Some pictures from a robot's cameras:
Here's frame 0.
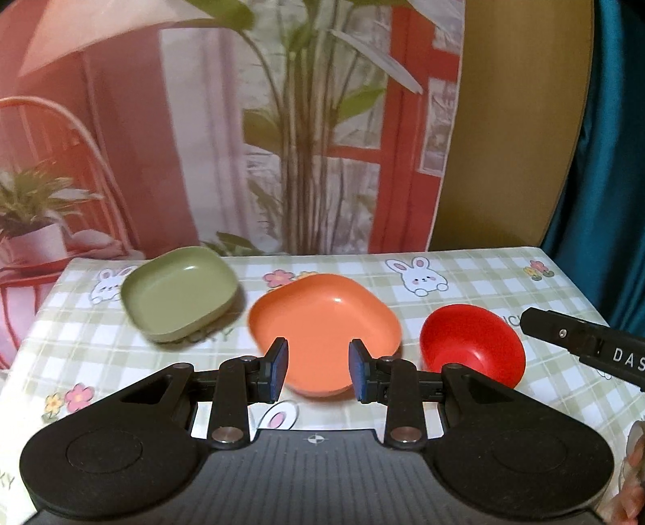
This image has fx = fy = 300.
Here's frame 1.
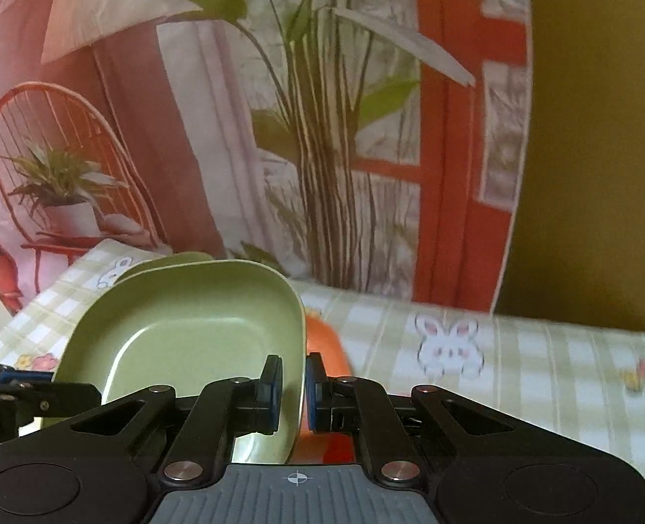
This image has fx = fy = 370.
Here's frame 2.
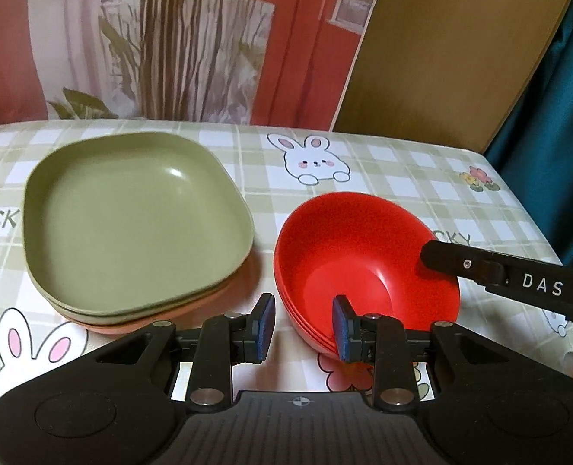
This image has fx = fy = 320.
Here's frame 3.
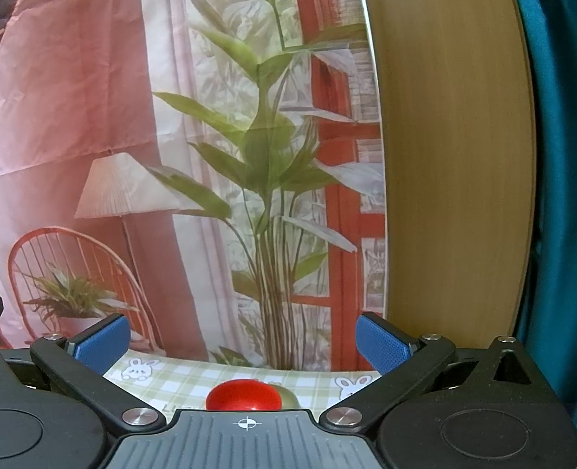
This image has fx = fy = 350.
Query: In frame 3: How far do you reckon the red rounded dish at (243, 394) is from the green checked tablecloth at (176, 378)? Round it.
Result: 0.21 metres
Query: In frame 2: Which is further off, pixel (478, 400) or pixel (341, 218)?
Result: pixel (341, 218)
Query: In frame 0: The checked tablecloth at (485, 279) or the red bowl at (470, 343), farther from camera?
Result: the checked tablecloth
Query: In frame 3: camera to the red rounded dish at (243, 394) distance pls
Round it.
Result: 0.54 metres
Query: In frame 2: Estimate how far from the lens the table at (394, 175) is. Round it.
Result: 0.33 metres
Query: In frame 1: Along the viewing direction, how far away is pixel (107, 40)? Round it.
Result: 0.35 metres
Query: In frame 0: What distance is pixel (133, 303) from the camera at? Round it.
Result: 0.31 metres
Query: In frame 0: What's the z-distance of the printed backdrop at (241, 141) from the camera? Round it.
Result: 0.35 metres
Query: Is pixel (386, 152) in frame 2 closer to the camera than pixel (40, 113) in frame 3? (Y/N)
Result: Y
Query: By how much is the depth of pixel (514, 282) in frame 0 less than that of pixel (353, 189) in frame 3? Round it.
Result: 0.20 metres
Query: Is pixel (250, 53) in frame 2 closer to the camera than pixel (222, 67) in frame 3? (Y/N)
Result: Y
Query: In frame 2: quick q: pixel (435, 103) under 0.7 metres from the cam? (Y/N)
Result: Y
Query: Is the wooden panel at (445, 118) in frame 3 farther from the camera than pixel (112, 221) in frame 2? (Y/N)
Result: Y
